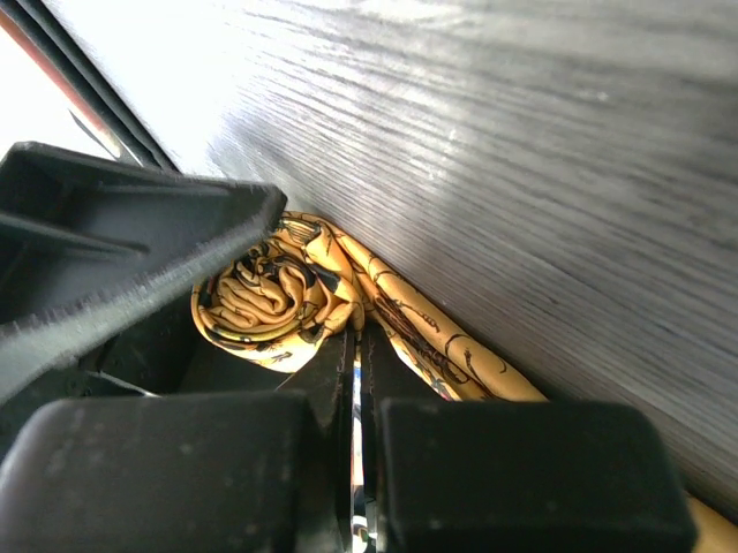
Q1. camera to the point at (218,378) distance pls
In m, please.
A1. 0.189 m

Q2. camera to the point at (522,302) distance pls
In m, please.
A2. 0.076 m

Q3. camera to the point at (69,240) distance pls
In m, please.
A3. 0.121 m

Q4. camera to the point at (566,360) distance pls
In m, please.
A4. 0.079 m

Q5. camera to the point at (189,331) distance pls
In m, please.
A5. 0.198 m

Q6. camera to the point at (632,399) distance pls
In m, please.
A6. 0.072 m

